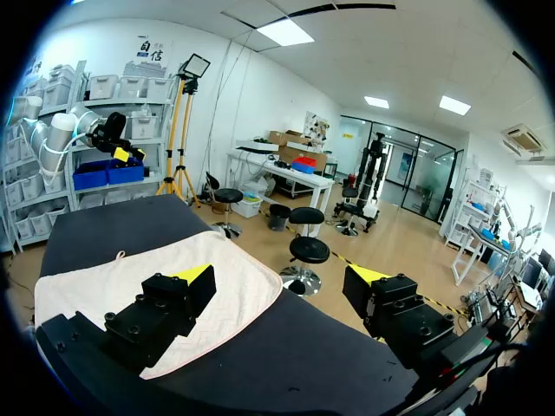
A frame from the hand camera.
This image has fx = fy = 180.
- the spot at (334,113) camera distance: 406.5 centimetres
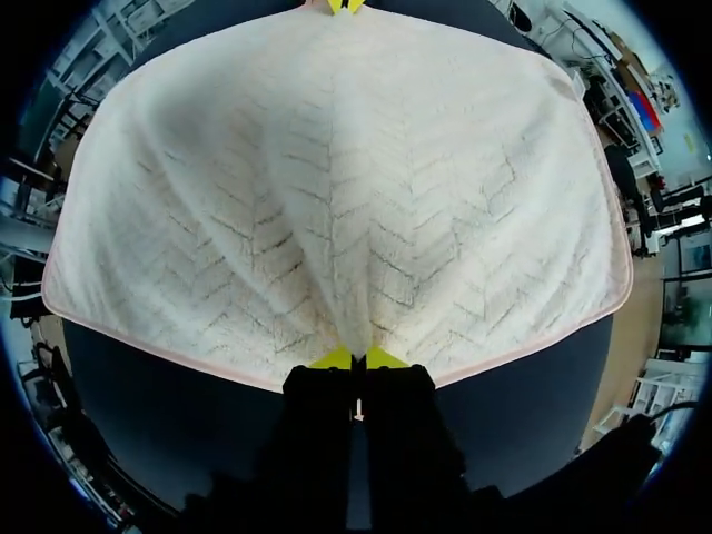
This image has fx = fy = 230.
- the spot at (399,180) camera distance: 12.6 centimetres
